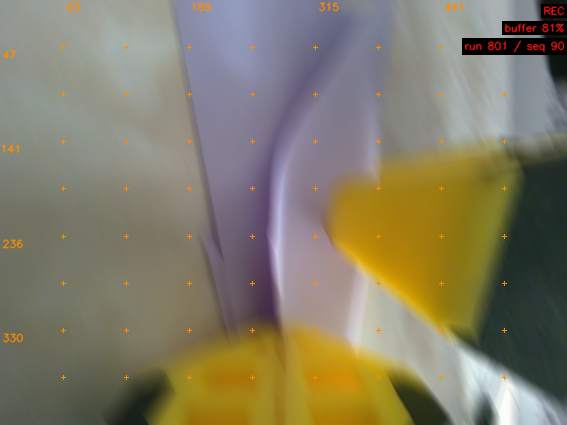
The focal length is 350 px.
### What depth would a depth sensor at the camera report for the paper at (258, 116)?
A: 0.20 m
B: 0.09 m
B: 0.09 m

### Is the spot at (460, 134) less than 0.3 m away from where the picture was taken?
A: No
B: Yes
B: Yes

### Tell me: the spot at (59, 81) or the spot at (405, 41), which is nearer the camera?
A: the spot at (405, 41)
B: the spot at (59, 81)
B: the spot at (59, 81)

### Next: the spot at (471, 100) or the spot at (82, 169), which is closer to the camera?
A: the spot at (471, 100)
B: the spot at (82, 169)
B: the spot at (82, 169)

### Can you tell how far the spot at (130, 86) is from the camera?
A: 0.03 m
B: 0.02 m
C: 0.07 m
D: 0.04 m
C: 0.07 m

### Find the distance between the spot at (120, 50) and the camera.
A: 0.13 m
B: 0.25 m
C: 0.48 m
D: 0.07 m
D: 0.07 m

